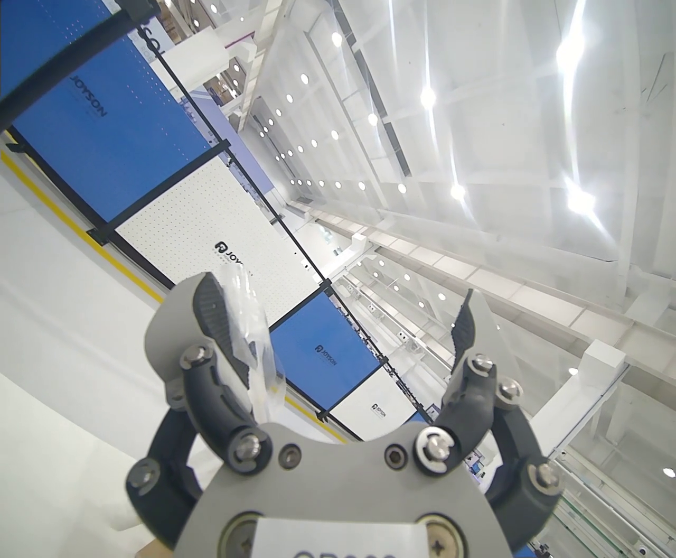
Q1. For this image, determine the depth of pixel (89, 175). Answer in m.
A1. 1.62

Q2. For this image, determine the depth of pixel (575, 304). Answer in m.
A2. 6.88

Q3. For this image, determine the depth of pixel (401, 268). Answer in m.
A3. 13.62

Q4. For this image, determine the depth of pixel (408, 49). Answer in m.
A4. 7.11

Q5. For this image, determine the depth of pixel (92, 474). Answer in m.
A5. 0.34

